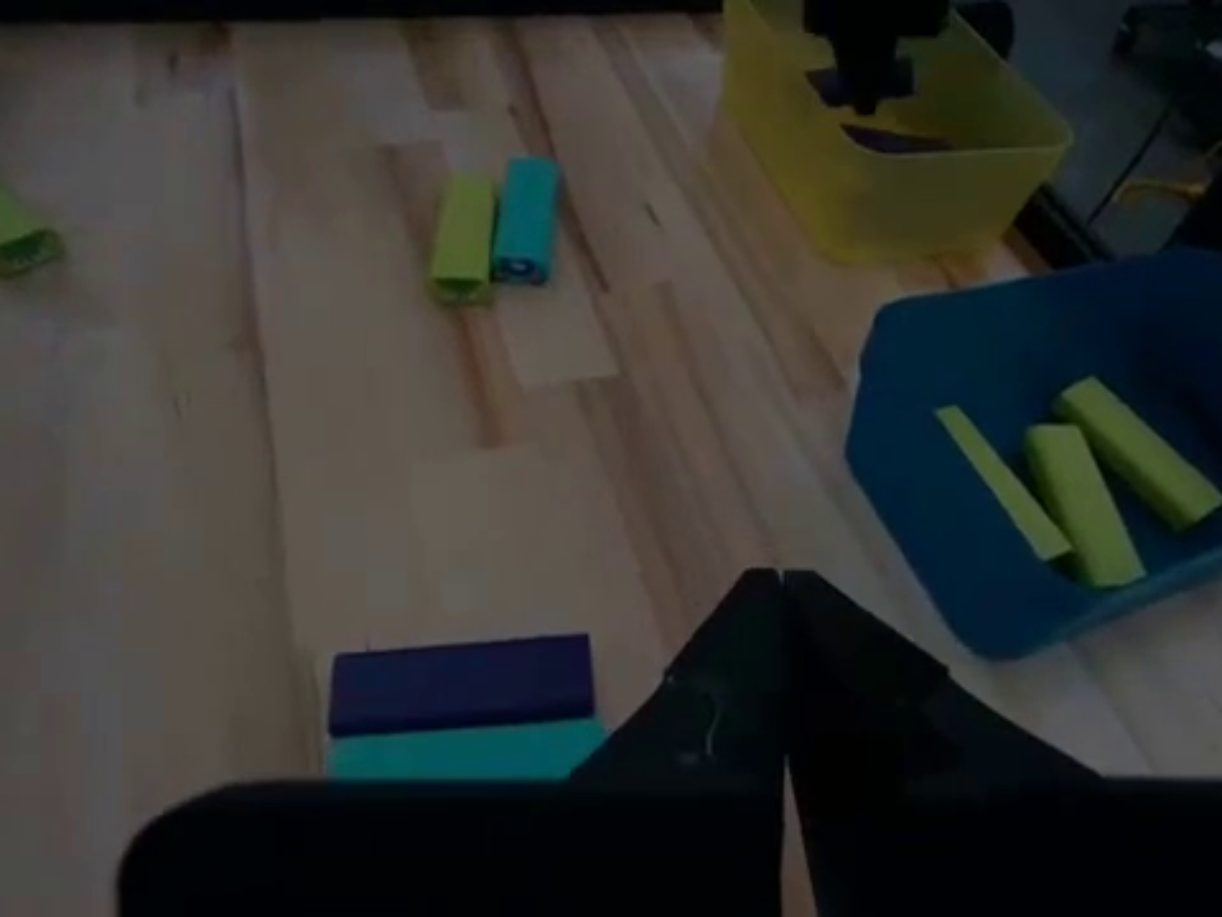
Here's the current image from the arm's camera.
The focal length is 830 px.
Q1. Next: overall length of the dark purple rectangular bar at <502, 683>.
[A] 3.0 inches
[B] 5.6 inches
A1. [A]

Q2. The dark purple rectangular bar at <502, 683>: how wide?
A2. 0.9 inches

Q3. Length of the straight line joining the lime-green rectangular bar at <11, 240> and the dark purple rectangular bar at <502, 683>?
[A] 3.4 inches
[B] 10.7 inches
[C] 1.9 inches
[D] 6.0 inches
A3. [B]

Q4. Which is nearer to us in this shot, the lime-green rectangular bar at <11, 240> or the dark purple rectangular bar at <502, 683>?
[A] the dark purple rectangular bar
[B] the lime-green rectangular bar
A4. [A]

